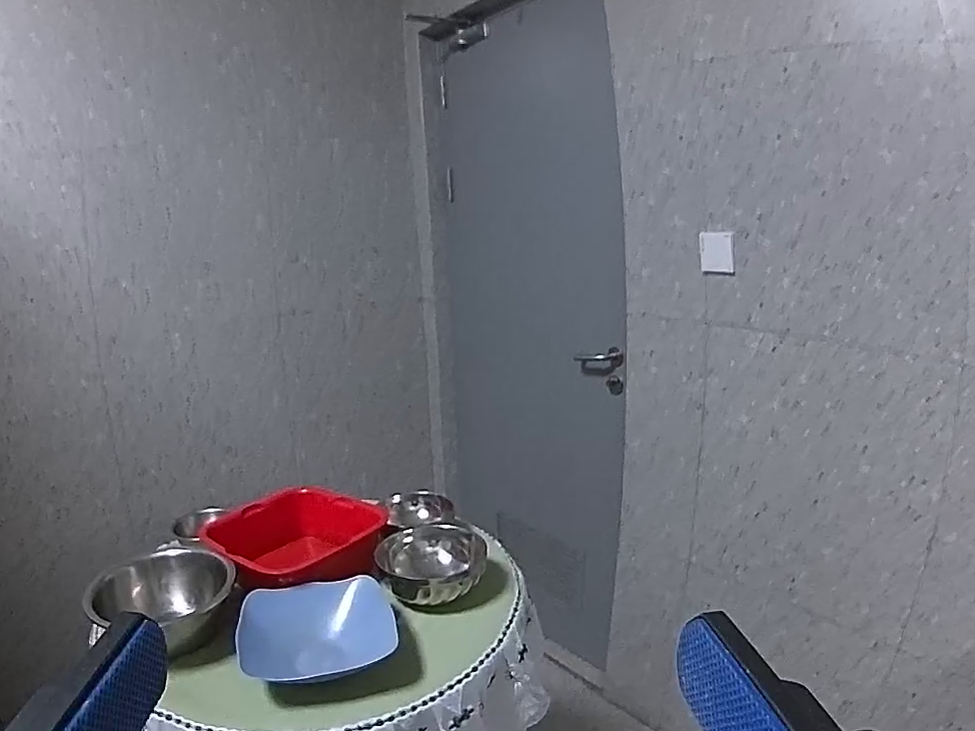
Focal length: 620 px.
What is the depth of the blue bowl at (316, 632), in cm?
71.5
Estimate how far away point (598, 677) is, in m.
1.888
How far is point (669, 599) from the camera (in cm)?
153.1
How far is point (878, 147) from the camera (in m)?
0.808
